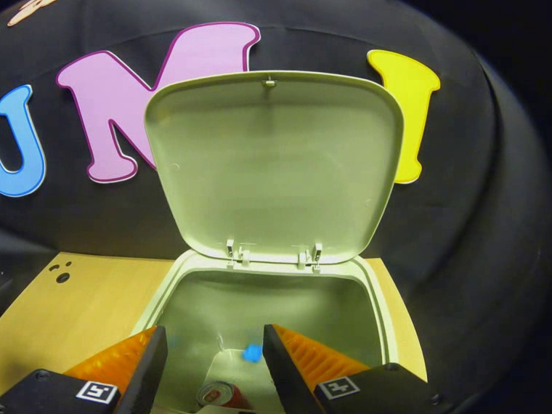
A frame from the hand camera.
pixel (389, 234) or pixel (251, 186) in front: pixel (251, 186)
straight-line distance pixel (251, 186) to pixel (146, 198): 32.3 cm
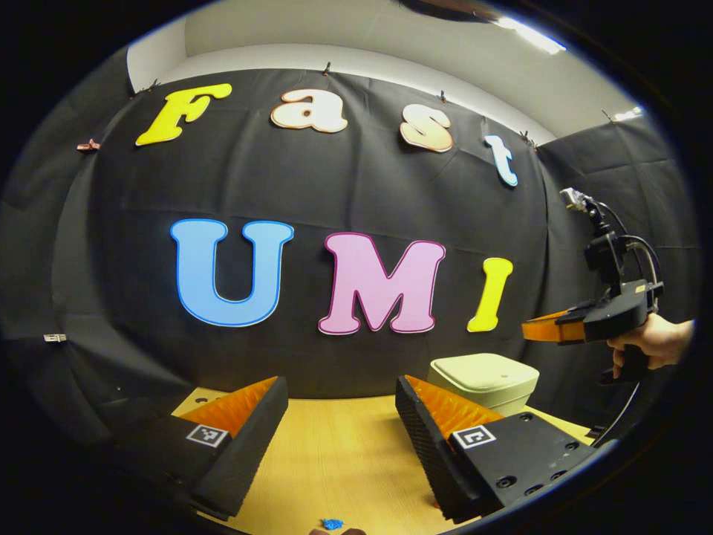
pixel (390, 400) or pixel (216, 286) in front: pixel (216, 286)
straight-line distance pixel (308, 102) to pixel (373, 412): 118.0 cm
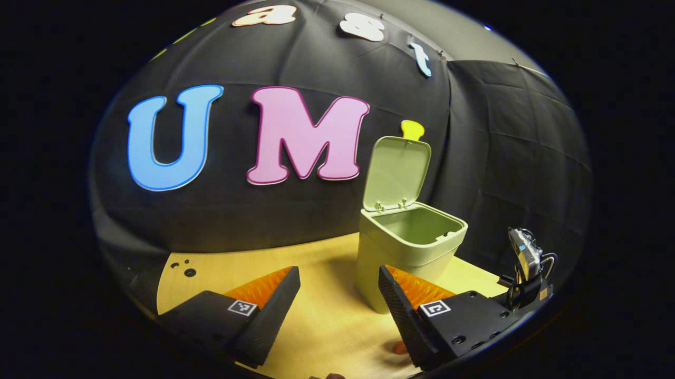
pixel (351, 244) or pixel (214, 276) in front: pixel (214, 276)
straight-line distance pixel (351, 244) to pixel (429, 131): 70.1 cm
